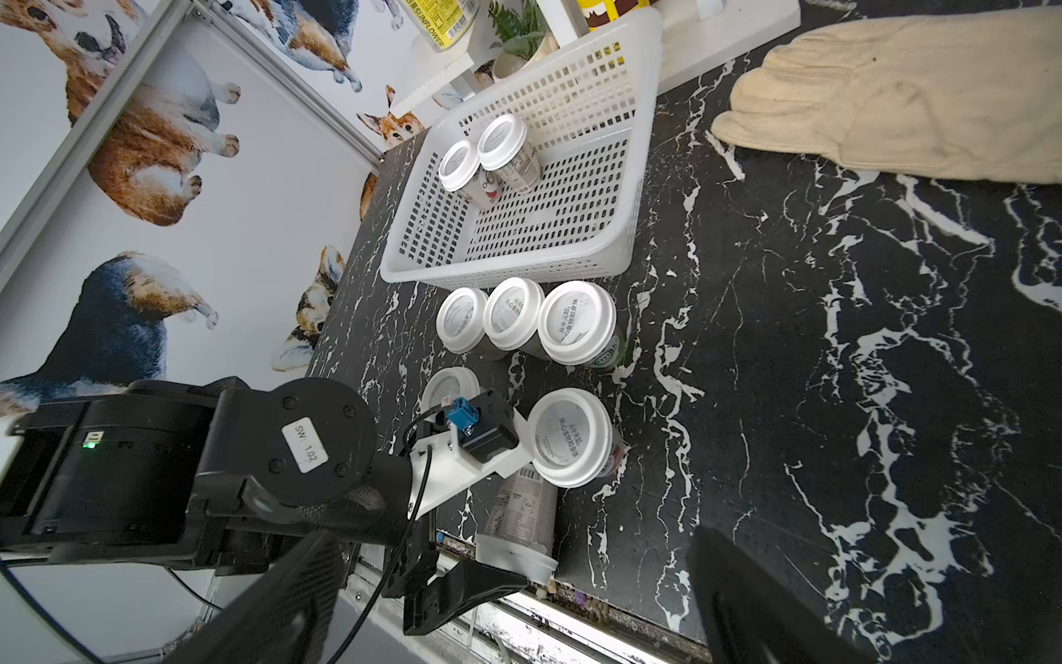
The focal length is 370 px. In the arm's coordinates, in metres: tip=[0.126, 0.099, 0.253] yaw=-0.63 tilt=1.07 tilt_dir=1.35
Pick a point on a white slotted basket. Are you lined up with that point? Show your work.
White slotted basket: at (558, 233)
Going straight down, the gripper lands at: (712, 544)
Offset right in the picture: about -0.108 m
Offset up in the picture: about 0.321 m
Picture right, in the arm's axes = (cos(yaw), sin(yaw)) = (cos(-0.63), sin(-0.63)) = (0.808, -0.589)
Picture up, in the arm's axes = (-sin(yaw), cos(yaw)) = (0.589, 0.808)
Move = offset right * picture right + offset up * picture up = -0.108 * (0.808, -0.589) + 0.321 * (0.589, 0.808) = (0.102, 0.323) m
Goal = tip + move = (0.126, 0.099) + (0.102, 0.323) = (0.228, 0.422) m
Length of the move = sqrt(0.102^2 + 0.323^2) = 0.339 m
Lined up (within 0.02 m)? 0.339 >= 0.02, so no
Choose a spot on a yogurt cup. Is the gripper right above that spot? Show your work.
Yogurt cup: at (459, 321)
Going straight down, the gripper lands at: (712, 544)
Offset right in the picture: about -0.205 m
Offset up in the picture: about 0.205 m
Picture right, in the arm's axes = (cos(yaw), sin(yaw)) = (cos(-0.63), sin(-0.63)) = (0.808, -0.589)
Picture up, in the arm's axes = (-sin(yaw), cos(yaw)) = (0.589, 0.808)
Move = offset right * picture right + offset up * picture up = -0.205 * (0.808, -0.589) + 0.205 * (0.589, 0.808) = (-0.045, 0.286) m
Goal = tip + move = (0.126, 0.099) + (-0.045, 0.286) = (0.081, 0.385) m
Length of the move = sqrt((-0.045)^2 + 0.286^2) = 0.290 m
Lined up (within 0.02 m)? 0.290 >= 0.02, so no
